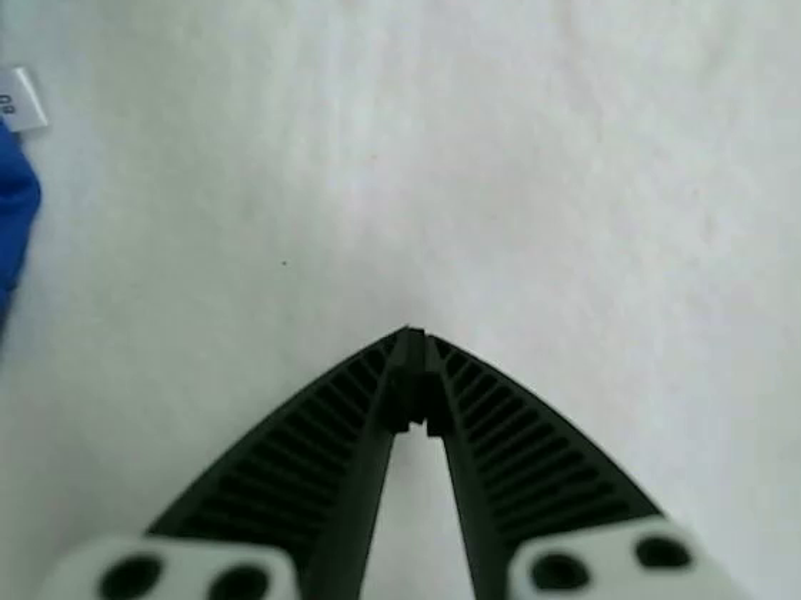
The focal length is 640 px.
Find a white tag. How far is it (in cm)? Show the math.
Position in the image: (19, 100)
Edges: (7, 65), (28, 130)
Apparent size = sqrt((28 - 7)^2 + (130 - 65)^2) = 68 px
Physical size: about 1.5 cm
Distance from the camera = focal length * physical size / apparent size = 640 * 1.5 / 68 = 14.1 cm
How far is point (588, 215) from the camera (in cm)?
13.3
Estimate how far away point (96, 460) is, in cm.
14.9
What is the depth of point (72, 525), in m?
0.150
